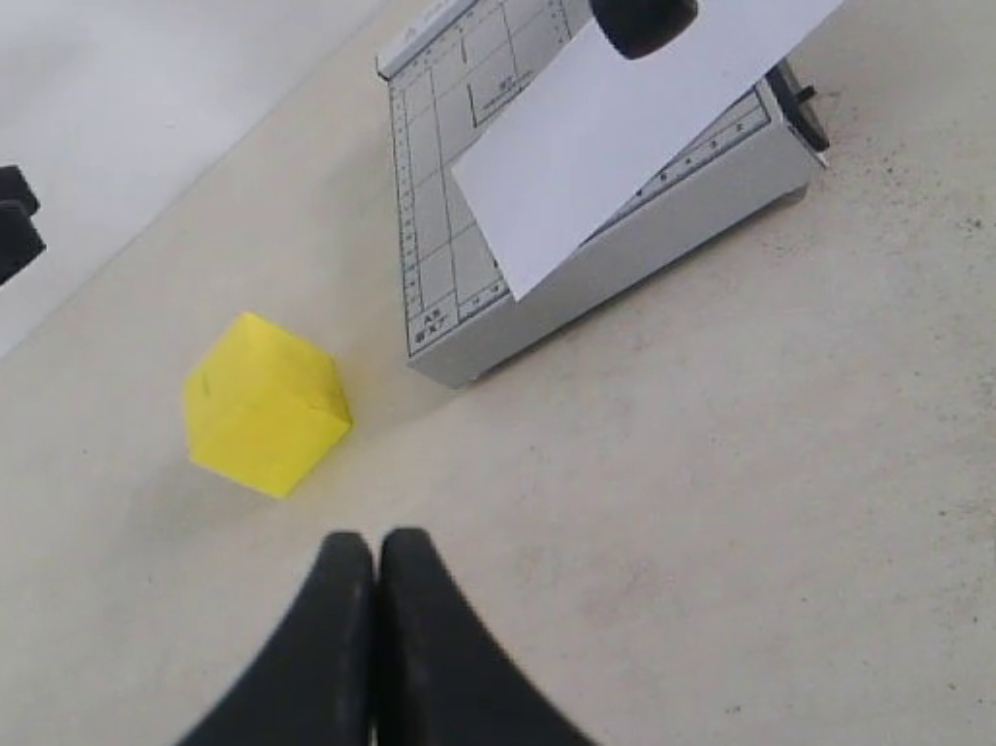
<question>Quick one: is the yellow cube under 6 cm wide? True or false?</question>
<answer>false</answer>
